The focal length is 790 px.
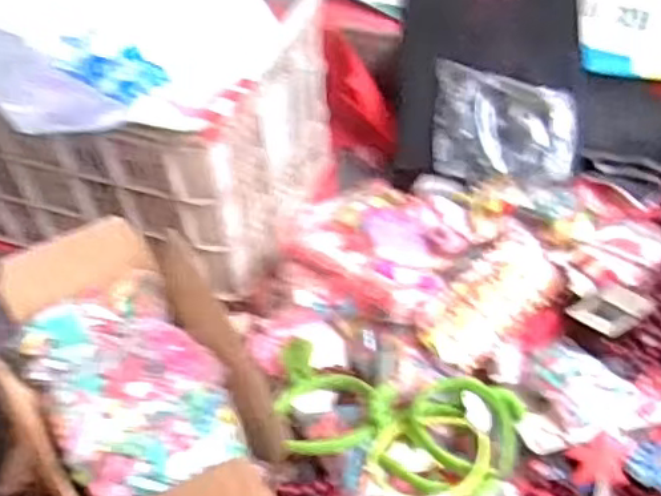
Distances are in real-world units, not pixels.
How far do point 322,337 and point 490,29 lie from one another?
1.744 feet

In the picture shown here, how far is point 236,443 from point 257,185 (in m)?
0.457

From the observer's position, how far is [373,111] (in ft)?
4.151

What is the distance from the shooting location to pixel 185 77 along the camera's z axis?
3.063 feet

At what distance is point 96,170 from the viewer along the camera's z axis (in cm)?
101.6

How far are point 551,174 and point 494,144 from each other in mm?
97

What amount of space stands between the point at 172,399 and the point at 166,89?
0.379m

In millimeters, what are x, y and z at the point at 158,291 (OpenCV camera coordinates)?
(-172, 46, 836)

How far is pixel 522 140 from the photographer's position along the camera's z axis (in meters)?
1.127

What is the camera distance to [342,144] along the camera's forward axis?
128.7 centimetres

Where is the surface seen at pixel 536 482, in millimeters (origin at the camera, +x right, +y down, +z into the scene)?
(245, 276, 894)

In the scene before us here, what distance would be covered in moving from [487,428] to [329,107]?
60.5cm

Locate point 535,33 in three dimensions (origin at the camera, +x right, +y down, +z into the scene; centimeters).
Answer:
(36.5, -37.7, 136.3)

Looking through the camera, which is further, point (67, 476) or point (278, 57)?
point (278, 57)

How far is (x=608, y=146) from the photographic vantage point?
125.4 centimetres

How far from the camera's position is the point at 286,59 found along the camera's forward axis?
105.0cm

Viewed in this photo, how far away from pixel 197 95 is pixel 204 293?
26.1 centimetres

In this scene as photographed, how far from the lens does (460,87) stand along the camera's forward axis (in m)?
1.171

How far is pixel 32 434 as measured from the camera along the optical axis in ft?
2.199
